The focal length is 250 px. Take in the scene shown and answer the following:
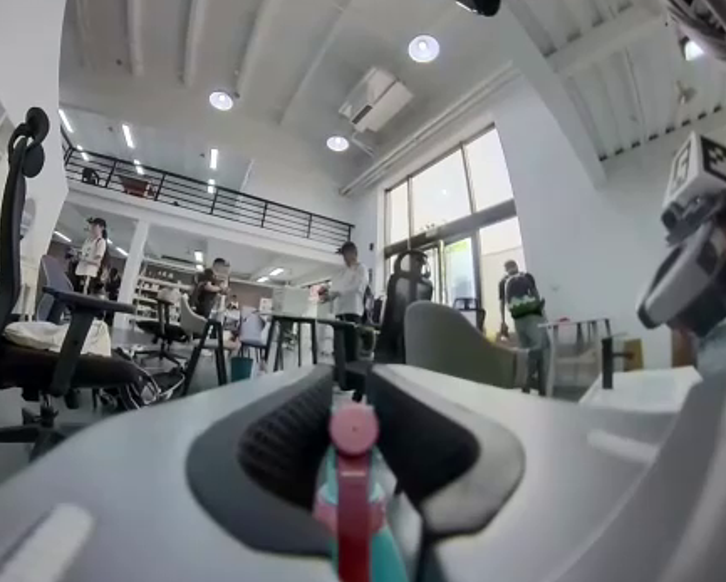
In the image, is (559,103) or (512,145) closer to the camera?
(559,103)

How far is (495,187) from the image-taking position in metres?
4.02

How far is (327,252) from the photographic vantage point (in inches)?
255.90

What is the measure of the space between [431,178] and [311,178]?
3515 millimetres

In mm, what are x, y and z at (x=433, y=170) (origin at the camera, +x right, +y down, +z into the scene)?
(1666, -2725, 5307)

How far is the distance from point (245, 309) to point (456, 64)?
5936 millimetres

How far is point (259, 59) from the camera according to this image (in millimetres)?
3892

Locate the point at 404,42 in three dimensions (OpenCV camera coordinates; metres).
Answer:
(0.919, -4.727, 3.463)

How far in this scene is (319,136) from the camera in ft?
20.59

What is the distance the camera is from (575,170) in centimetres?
265.3

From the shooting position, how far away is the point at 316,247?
631.4cm

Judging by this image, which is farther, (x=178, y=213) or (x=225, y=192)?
(x=225, y=192)

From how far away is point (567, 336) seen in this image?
275.2 cm

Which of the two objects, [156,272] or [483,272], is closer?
[483,272]

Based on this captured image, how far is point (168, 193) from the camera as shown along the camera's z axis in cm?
473.2

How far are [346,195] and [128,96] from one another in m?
6.83

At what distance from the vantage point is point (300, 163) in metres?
6.49

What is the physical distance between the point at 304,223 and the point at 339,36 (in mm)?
4553

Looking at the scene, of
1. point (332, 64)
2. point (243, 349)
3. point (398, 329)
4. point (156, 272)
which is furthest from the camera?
point (156, 272)

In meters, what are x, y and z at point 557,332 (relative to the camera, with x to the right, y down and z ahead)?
(1.650, 0.414, 1.929)

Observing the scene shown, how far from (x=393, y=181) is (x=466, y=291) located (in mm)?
3502

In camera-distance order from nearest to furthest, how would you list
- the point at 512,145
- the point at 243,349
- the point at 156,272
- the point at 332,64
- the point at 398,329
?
the point at 398,329
the point at 243,349
the point at 512,145
the point at 332,64
the point at 156,272

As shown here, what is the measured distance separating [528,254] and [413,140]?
11.503 feet
